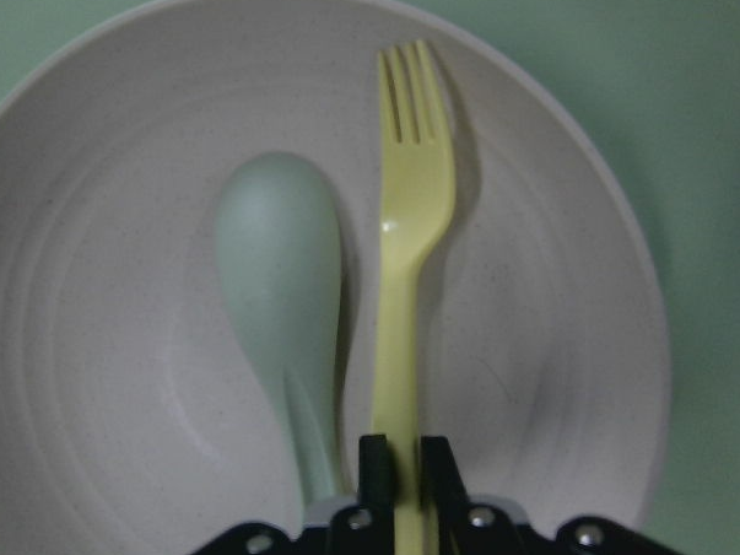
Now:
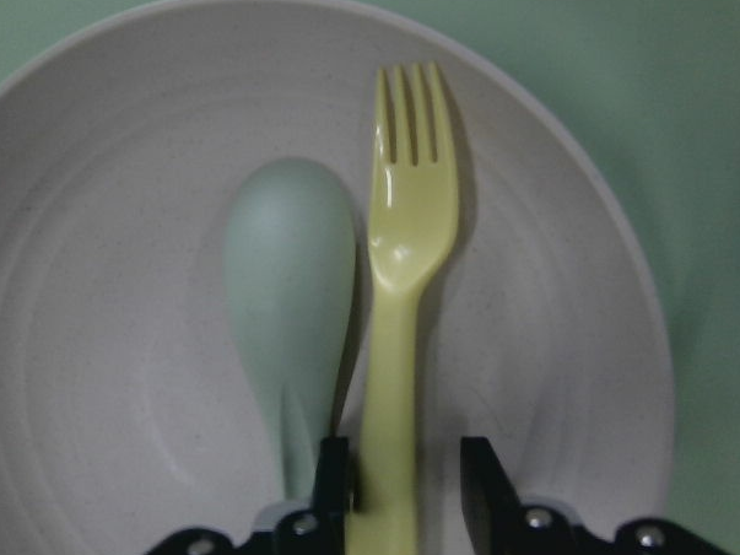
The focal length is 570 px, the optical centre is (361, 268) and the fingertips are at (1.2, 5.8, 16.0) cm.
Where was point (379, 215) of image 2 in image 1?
[385, 195]
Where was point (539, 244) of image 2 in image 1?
[539, 218]
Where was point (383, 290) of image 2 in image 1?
[387, 264]
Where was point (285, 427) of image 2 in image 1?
[291, 406]
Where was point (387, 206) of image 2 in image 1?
[394, 183]
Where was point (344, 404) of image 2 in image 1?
[344, 380]
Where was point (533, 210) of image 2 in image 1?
[532, 185]
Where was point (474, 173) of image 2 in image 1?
[476, 152]
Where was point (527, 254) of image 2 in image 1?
[528, 227]
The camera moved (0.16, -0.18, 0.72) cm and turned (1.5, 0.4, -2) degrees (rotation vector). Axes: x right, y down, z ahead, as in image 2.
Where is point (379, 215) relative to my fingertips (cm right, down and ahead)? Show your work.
Same point in image 1: (385, 195)
Lens distortion: small
Without the rotation = (385, 195) rotated by (-1.5, -0.4, 2) degrees = (383, 211)
Disparity in x = 383 − 379 = 4 px, too small to triangulate
Depth ≈ 14.9 cm
Right of the camera = (x − centre x) × depth ÷ focal length = (379 − 361) × 14.9 ÷ 570 = 0.5 cm
Down from the camera = (y − centre y) × depth ÷ focal length = (215 − 268) × 14.9 ÷ 570 = -1.4 cm
From the fingertips = (right, down, depth) − fingertips = (0.5, -1.4, 14.9) − (1.2, 5.8, 16.0) = (-0.7, -7.2, -1.1) cm
Would the fingertips close on that exact spot? no
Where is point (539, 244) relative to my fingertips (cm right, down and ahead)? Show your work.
Same point in image 1: (539, 218)
Lens distortion: small
Without the rotation = (539, 218) rotated by (-1.5, -0.4, 2) degrees = (536, 239)
Disparity in y = 239 − 244 = -5 px, too small to triangulate
Depth ≈ 14.4 cm
Right of the camera = (x − centre x) × depth ÷ focal length = (539 − 361) × 14.4 ÷ 570 = 4.5 cm
Down from the camera = (y − centre y) × depth ÷ focal length = (244 − 268) × 14.4 ÷ 570 = -0.6 cm
From the fingertips = (right, down, depth) − fingertips = (4.5, -0.6, 14.4) − (1.2, 5.8, 16.0) = (3.3, -6.4, -1.6) cm
Would the fingertips close on that exact spot? no
